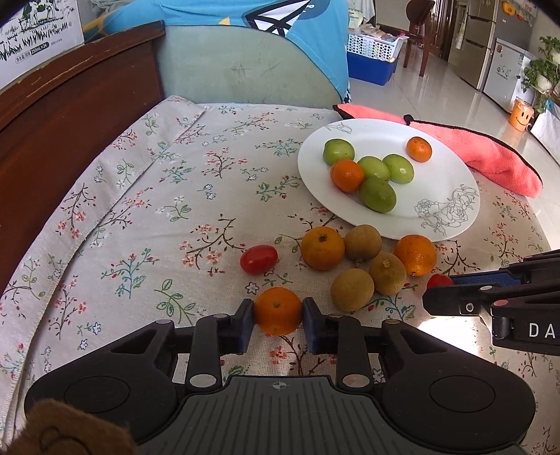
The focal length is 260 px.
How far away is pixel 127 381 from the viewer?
53 mm

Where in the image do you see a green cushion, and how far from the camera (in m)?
[245, 70], 0.353 m

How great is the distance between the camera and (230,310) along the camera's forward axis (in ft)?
0.564

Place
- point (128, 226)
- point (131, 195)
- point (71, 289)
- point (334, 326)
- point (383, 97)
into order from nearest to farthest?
point (334, 326) < point (71, 289) < point (128, 226) < point (131, 195) < point (383, 97)

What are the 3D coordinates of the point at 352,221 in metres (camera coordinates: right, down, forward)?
(0.059, -0.017, 0.208)

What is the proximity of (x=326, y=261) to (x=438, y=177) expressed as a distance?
18.5 centimetres

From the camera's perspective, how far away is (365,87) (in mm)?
1381

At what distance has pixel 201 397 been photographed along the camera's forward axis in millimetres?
53

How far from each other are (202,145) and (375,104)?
1245 mm

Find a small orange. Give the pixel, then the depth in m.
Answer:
[277,310], 0.137 m

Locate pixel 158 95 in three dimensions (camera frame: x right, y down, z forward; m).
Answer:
(-0.209, -0.250, 0.361)

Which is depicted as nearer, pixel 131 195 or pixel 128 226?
pixel 128 226

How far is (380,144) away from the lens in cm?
29.1

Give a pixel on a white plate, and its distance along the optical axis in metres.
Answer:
(445, 182), 0.245 metres

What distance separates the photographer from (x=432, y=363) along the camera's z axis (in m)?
0.062

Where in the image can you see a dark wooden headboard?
(53, 133)

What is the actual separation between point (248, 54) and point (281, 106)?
105 mm

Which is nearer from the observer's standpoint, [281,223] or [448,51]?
[281,223]

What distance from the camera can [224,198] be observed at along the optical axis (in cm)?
24.0

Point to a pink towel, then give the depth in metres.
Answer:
(490, 158), 0.260 metres

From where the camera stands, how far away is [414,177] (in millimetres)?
253

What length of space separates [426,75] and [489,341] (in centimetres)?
270.5
